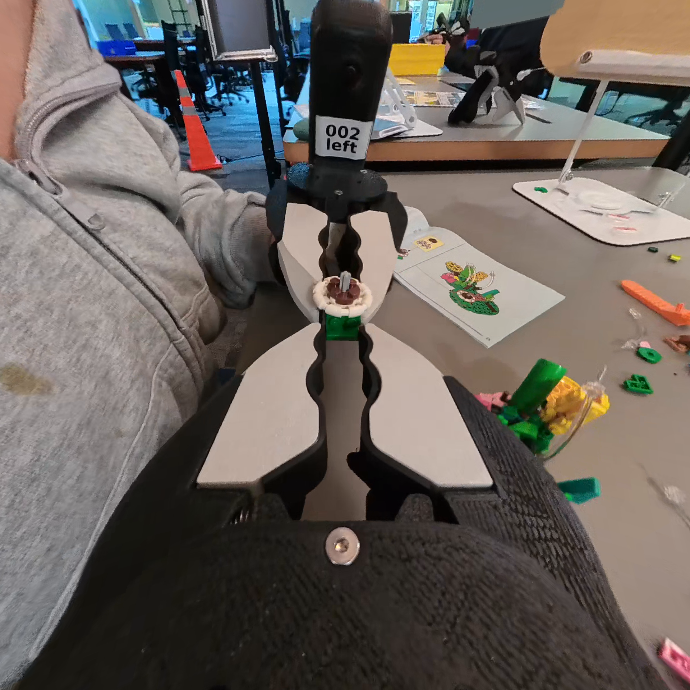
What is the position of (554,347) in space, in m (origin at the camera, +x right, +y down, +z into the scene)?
(0.184, 0.002, 0.254)

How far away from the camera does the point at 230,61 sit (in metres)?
0.809

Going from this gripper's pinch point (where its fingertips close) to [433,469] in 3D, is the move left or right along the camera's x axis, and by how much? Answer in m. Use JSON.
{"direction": "right", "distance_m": 0.021}

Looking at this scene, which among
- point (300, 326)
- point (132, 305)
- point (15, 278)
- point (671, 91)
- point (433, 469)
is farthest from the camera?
point (671, 91)

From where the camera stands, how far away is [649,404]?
21.5cm

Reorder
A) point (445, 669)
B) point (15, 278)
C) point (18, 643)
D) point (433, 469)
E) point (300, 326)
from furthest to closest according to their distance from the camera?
point (300, 326)
point (15, 278)
point (18, 643)
point (433, 469)
point (445, 669)

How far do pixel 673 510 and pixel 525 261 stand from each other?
10.58 inches

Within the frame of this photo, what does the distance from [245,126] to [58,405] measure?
16.463 feet

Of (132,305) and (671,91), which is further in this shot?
(671,91)

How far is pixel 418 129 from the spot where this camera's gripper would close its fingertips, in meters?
0.636

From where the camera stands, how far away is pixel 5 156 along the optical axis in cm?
13.8

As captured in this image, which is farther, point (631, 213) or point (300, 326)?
point (631, 213)

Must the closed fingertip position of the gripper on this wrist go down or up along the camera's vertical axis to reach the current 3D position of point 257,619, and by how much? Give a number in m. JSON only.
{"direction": "down", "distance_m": 0.048}

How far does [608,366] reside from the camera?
24.0 centimetres

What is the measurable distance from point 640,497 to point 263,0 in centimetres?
110.8

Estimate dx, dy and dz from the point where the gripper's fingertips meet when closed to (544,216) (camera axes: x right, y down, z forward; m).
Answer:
(0.300, -0.185, 0.290)

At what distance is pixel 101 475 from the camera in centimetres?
13.6

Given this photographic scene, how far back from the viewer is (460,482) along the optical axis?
0.209 ft

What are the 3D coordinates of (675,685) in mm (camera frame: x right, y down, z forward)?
(140, 144, 123)

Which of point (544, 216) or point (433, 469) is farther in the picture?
point (544, 216)

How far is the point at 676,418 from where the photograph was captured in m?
0.208

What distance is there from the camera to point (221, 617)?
4.2 cm

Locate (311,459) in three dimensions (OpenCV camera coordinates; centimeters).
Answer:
(-0.8, 2.8, 7.0)

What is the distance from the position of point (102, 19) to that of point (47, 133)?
6.752 m

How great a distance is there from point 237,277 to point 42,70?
0.158 m

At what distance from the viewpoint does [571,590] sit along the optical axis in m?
0.048

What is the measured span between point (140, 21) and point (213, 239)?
6.878 meters
